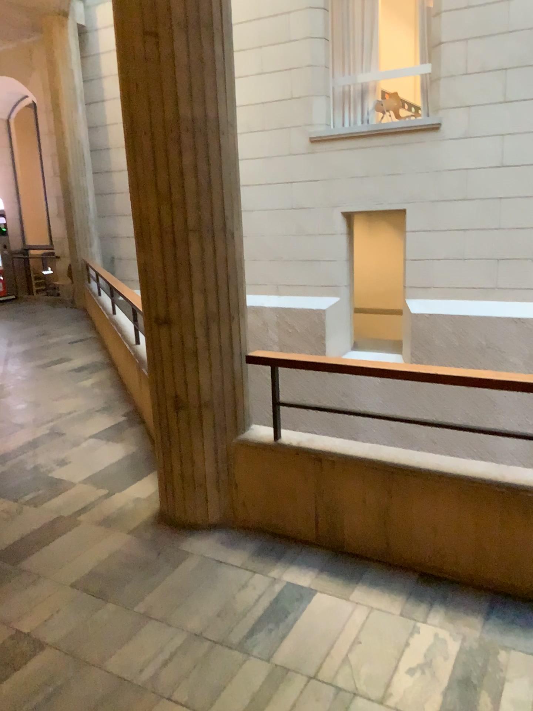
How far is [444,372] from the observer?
8.18 feet

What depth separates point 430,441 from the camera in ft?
8.63

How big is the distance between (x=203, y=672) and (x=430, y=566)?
111 cm

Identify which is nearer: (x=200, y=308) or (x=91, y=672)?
(x=91, y=672)

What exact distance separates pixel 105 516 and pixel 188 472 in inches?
23.6

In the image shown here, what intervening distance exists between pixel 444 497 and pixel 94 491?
206cm

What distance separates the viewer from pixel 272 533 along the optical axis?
302cm

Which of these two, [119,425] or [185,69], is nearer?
[185,69]

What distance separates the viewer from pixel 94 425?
15.0 ft

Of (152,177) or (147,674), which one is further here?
(152,177)

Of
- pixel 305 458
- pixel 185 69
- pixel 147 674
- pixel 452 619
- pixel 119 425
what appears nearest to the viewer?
pixel 147 674

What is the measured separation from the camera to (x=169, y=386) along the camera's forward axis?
298 cm

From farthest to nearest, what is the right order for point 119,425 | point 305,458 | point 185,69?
1. point 119,425
2. point 305,458
3. point 185,69

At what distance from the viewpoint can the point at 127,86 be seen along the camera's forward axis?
2617mm

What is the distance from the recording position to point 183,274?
2.81 m

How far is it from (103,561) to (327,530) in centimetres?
109

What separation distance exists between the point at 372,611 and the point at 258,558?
24.5 inches

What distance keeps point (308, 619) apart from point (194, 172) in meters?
1.98

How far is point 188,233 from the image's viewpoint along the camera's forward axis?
2742 millimetres

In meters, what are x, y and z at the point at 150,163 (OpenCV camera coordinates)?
(-0.53, -0.84, 2.70)

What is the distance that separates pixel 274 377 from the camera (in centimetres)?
299

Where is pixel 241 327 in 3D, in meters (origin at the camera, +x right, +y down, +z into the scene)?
(-0.13, -0.10, 3.11)

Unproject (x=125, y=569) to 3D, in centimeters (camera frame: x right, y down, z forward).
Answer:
(-66, 104, 276)
